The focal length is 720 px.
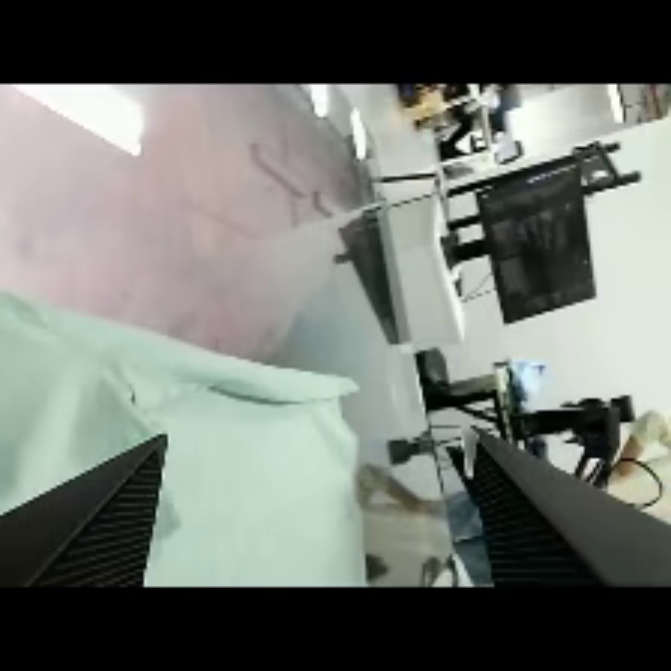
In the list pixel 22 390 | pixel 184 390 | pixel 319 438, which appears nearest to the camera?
pixel 22 390

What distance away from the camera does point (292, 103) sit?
870 millimetres

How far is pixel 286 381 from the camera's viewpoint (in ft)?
2.093

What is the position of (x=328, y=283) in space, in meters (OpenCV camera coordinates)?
(0.018, -0.074, 0.836)

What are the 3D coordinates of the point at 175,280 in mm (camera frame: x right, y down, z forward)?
(-95, -47, 500)

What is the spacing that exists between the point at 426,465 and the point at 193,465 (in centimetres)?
68.1

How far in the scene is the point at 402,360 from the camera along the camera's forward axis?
1107 mm

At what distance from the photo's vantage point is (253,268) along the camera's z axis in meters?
0.638

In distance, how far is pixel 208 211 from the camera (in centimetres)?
57.7

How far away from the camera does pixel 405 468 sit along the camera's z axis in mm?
976

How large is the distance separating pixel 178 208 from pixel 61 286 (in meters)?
0.167

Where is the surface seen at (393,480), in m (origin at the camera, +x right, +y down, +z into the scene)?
(0.102, 0.168, 0.903)

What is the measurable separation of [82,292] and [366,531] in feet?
1.558

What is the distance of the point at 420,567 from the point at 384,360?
27.9cm

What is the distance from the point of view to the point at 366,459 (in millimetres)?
823

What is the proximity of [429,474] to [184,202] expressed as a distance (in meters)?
0.687

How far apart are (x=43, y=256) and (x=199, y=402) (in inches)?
6.15

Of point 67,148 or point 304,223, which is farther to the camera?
point 304,223

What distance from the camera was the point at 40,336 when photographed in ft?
1.164

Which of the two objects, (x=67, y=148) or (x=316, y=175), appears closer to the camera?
(x=67, y=148)

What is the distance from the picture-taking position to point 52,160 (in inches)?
15.67

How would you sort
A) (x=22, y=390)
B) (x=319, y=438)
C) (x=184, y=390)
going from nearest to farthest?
(x=22, y=390)
(x=184, y=390)
(x=319, y=438)

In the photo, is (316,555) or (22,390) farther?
(316,555)
